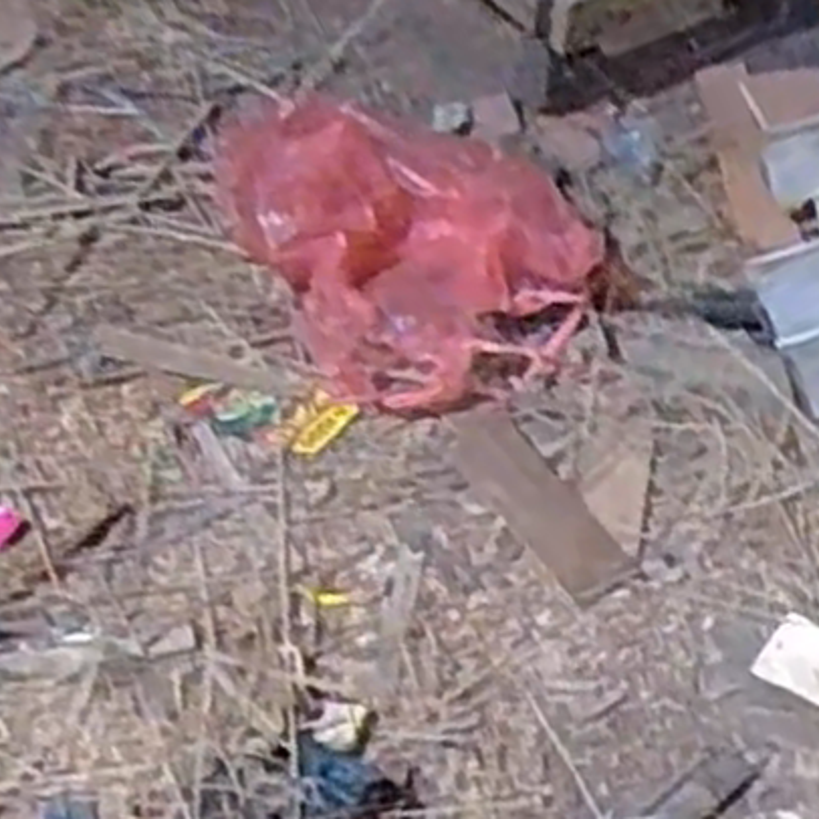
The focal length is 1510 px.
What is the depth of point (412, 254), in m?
1.23
